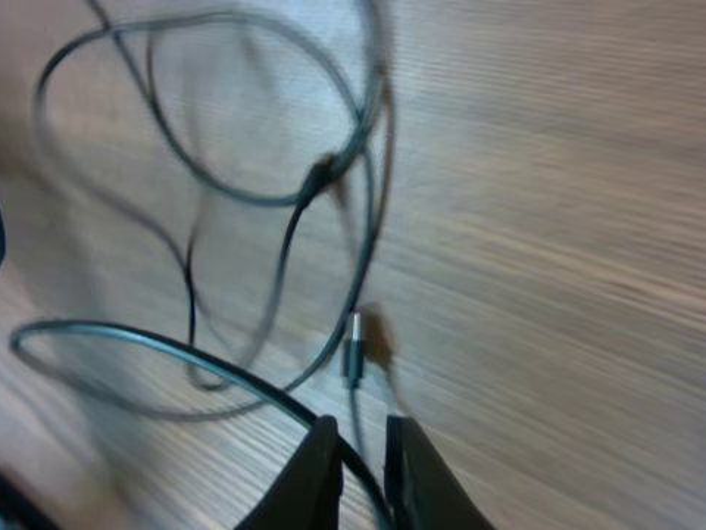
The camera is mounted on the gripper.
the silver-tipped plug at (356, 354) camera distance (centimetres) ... 22.4
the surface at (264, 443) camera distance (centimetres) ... 27.6
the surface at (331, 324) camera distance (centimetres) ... 23.5
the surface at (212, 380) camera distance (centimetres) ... 28.9
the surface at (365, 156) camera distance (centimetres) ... 20.9
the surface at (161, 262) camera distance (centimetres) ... 29.4
